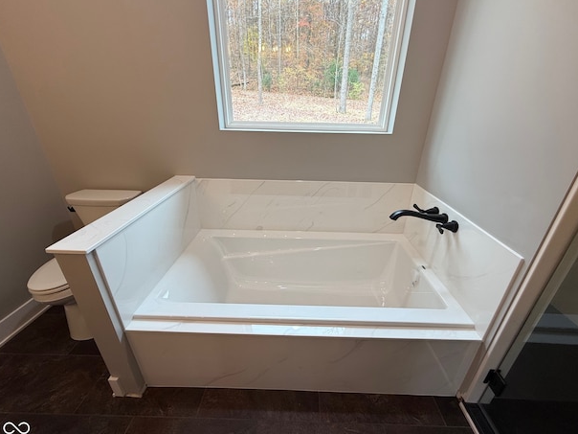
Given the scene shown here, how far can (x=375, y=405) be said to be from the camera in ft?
3.83

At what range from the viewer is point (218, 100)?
1549 millimetres

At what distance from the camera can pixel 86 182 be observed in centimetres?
180

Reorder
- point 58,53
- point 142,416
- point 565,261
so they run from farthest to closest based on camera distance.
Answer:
1. point 58,53
2. point 142,416
3. point 565,261

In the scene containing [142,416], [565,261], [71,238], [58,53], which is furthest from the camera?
[58,53]

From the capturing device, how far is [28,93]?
156 cm

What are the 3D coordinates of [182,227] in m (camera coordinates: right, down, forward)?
(-0.67, 0.07, 1.61)

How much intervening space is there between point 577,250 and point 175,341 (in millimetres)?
1517

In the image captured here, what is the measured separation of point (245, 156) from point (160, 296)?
966 millimetres

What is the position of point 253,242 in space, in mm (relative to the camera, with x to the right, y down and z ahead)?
(-250, 182, 1777)

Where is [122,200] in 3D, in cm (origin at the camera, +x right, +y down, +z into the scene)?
(-104, -10, 161)

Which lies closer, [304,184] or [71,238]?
[71,238]

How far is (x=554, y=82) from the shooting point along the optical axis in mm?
764

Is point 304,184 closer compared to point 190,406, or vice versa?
point 190,406

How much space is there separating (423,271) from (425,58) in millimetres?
1207

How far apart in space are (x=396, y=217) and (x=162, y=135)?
4.92 ft

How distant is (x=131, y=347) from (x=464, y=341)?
56.8 inches

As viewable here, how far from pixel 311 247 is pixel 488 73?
1.29 metres

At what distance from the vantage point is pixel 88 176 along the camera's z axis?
178 cm

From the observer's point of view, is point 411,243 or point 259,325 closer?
point 259,325

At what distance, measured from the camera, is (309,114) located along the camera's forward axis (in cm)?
166

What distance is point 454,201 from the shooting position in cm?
126

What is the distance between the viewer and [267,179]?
5.69 ft
